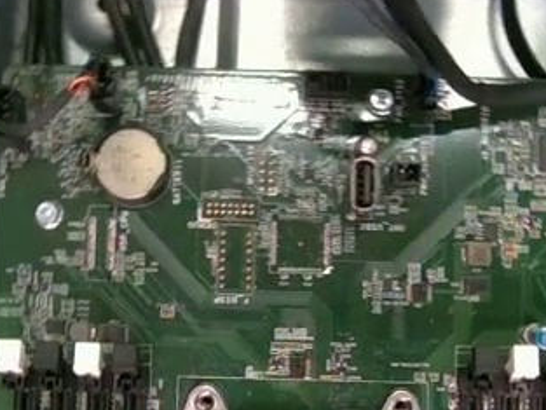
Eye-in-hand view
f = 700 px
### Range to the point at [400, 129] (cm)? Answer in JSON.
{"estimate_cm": 21}

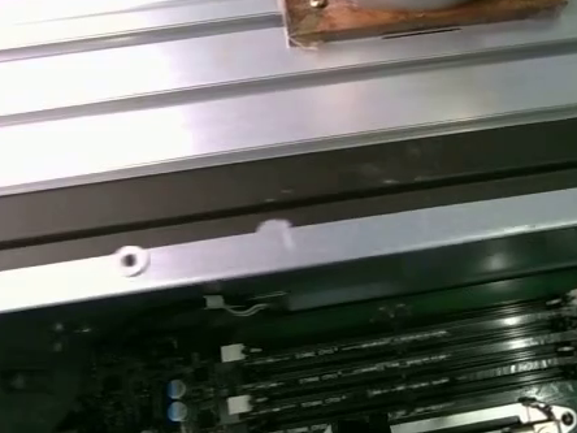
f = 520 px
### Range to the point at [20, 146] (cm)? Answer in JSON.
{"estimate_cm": 28}

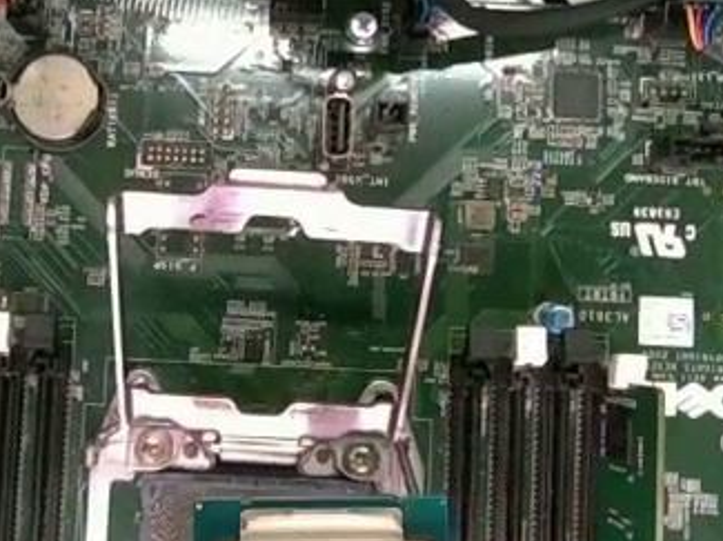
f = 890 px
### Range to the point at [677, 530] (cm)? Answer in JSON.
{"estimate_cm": 21}

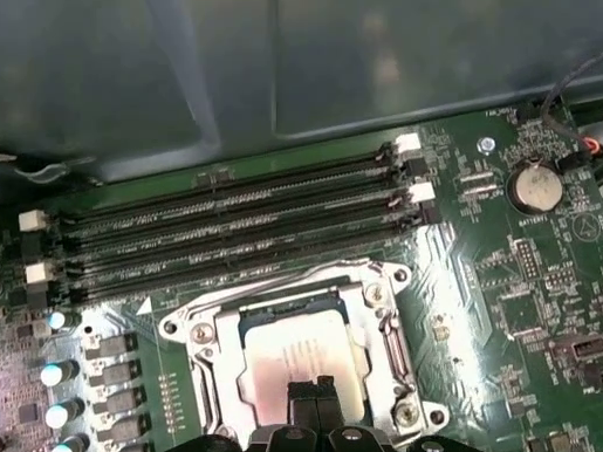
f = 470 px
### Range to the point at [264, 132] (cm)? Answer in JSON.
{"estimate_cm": 18}

